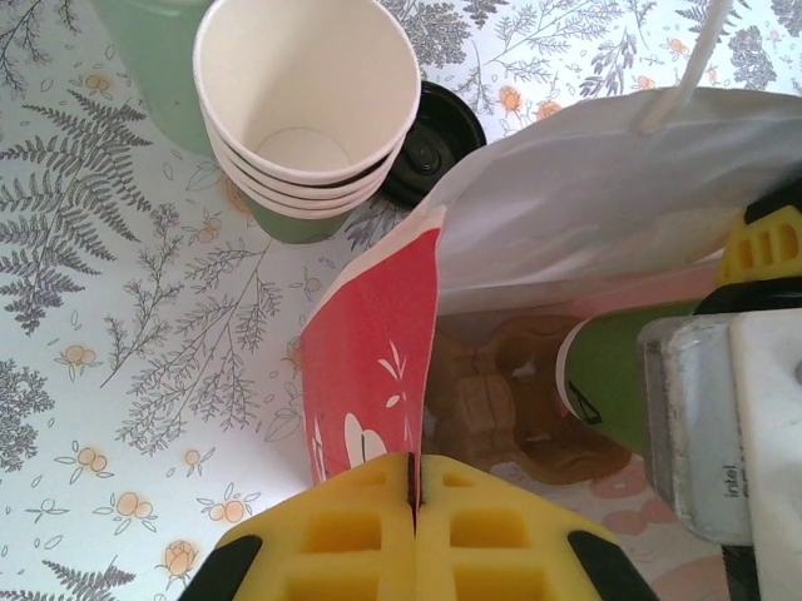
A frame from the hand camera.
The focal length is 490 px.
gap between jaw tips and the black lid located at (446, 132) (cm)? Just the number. 30.8
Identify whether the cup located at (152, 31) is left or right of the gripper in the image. left
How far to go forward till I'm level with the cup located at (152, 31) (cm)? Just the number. 17.5
